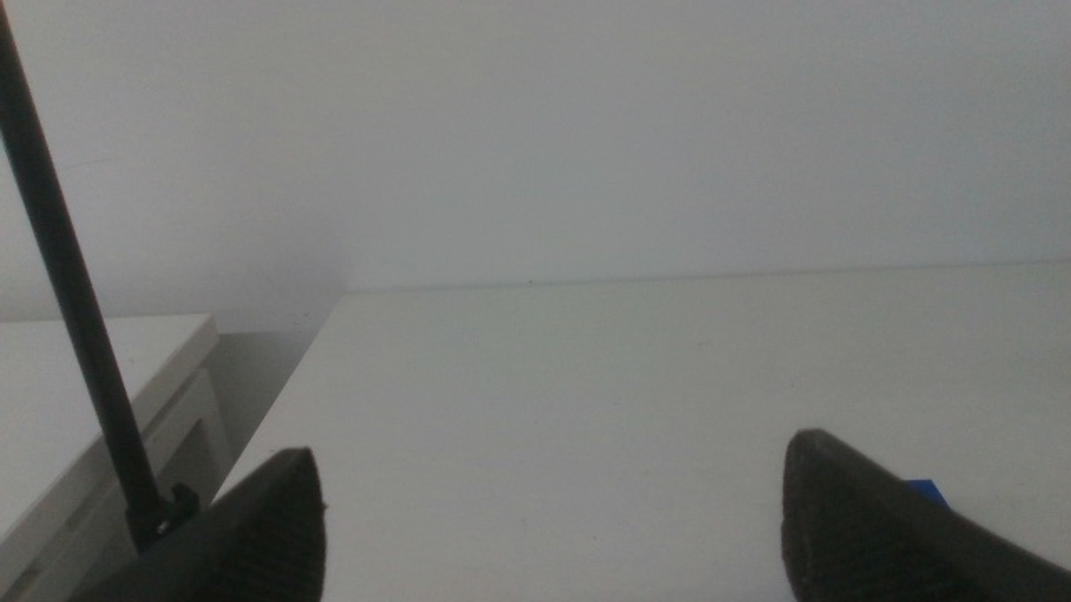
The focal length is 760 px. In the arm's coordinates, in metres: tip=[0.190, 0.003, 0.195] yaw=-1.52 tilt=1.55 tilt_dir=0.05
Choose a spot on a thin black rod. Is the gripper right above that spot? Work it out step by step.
Thin black rod: pixel (24, 136)
Going straight down, the gripper lands: below the picture
Error right in the picture ≈ -0.260 m
Error up in the picture ≈ 0.292 m
Picture right, in the arm's axes = (cos(yaw), sin(yaw)) = (cos(-1.52), sin(-1.52)) = (0.051, -0.999)
Picture up, in the arm's axes = (-sin(yaw), cos(yaw)) = (0.999, 0.051)
Move = error right × picture right + error up × picture up = -0.260 × (0.051, -0.999) + 0.292 × (0.999, 0.051) = (0.278, 0.275) m
Target = tip + move = (0.190, 0.003) + (0.278, 0.275) = (0.468, 0.278) m
Distance to move = √(0.278² + 0.275²) = 0.391 m
Lined up (within 0.02 m)? 0.391 ≥ 0.02, so no
